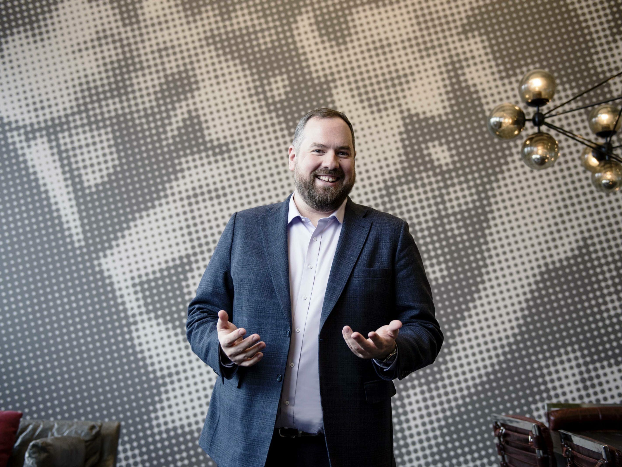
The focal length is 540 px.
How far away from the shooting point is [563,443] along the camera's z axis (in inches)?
125

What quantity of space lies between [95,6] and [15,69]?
950mm

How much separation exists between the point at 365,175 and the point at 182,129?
1759 millimetres

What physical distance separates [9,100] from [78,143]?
0.78 meters

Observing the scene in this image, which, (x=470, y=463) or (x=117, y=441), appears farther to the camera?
(x=470, y=463)

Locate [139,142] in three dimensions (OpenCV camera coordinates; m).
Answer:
(-1.59, -0.84, 4.97)

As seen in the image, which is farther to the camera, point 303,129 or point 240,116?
point 240,116

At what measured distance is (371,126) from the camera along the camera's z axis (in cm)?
503

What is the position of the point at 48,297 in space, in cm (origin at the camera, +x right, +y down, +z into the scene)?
(-235, 57, 479)

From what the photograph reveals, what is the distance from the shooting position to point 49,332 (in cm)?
477

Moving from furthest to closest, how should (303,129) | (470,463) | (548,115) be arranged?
(470,463) > (548,115) > (303,129)

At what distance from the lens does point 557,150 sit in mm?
3504

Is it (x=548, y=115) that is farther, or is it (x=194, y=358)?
(x=194, y=358)

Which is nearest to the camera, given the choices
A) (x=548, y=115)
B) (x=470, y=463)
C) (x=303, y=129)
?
(x=303, y=129)

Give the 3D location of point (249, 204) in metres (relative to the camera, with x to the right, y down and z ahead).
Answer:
(-0.56, -0.26, 4.94)

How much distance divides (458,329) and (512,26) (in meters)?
2.92

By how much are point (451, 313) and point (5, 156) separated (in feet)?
14.2

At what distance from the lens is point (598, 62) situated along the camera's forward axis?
5.14 metres

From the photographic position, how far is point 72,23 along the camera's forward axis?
16.7ft

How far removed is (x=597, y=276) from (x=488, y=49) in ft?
7.69

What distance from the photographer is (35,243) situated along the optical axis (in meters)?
4.86

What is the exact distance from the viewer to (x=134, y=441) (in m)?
4.67

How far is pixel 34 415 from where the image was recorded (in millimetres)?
4677
